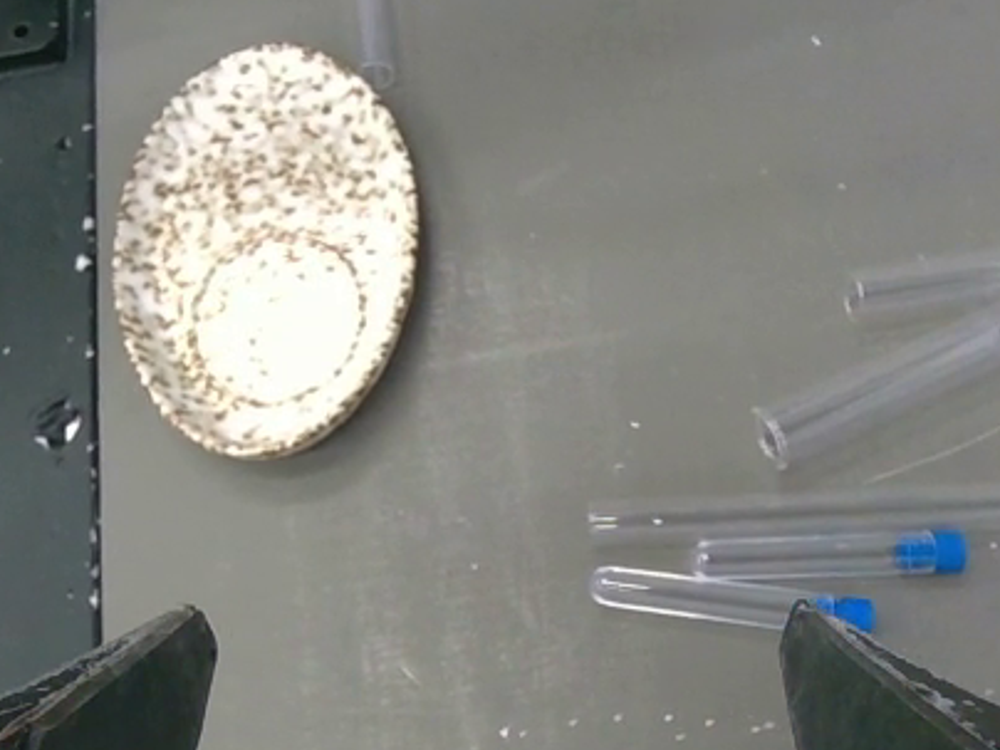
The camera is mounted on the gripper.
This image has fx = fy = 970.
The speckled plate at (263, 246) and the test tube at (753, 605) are 218 millimetres apart.
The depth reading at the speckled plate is 359 millimetres.
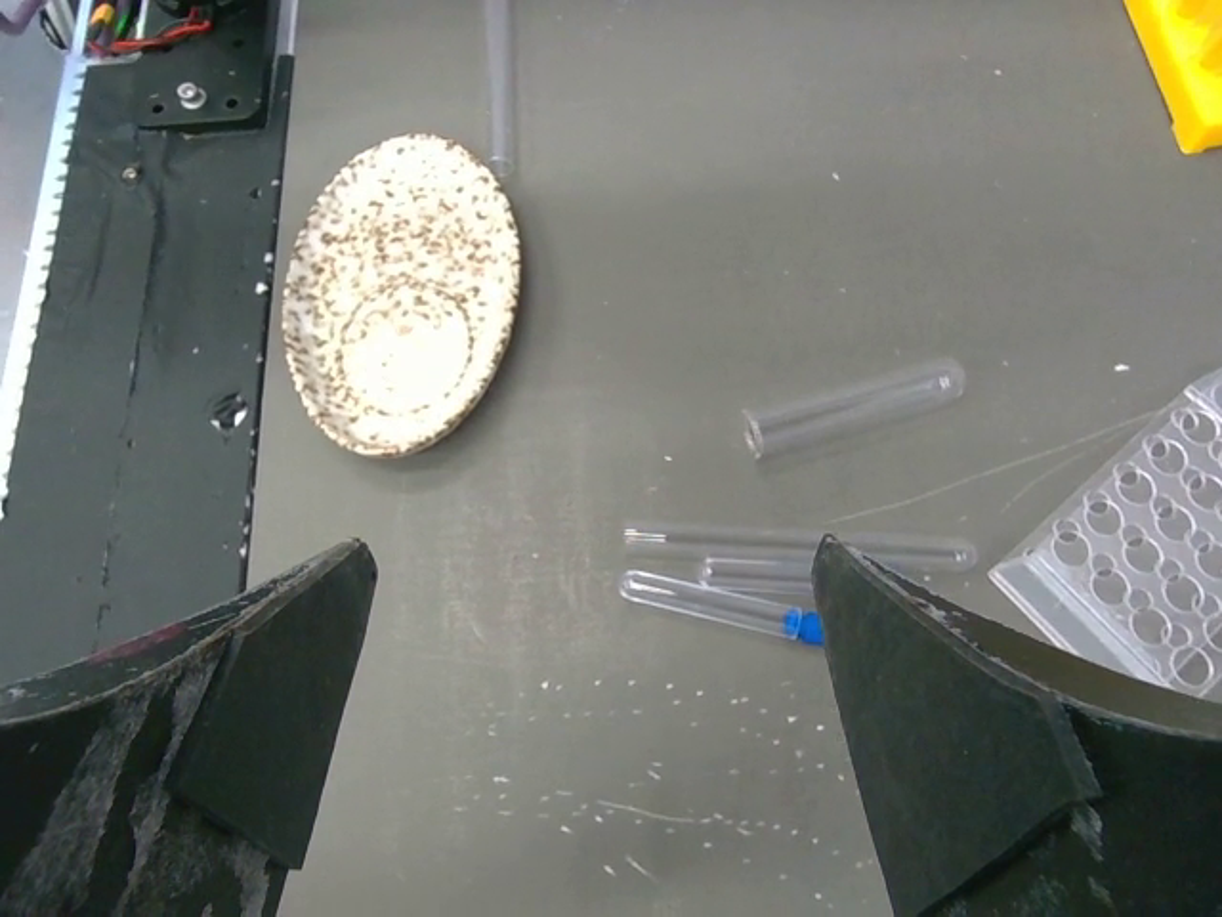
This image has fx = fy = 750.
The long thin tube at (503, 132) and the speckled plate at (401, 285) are 101 millimetres apart.
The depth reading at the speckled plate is 362 millimetres.
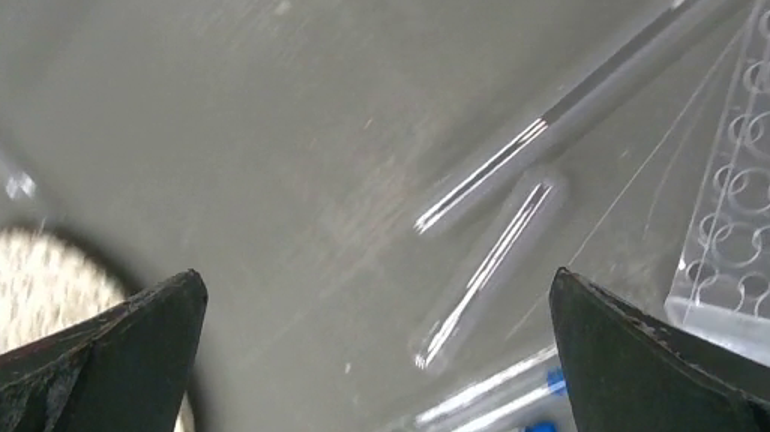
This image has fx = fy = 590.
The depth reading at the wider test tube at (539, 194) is 243 millimetres.
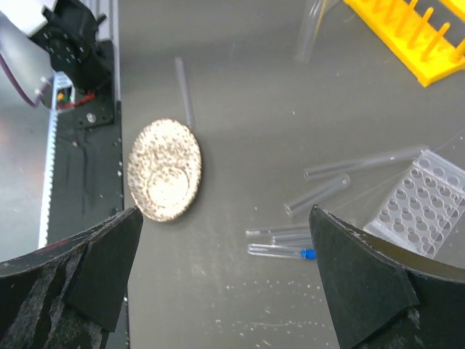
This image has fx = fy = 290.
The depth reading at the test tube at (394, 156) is 410 millimetres.
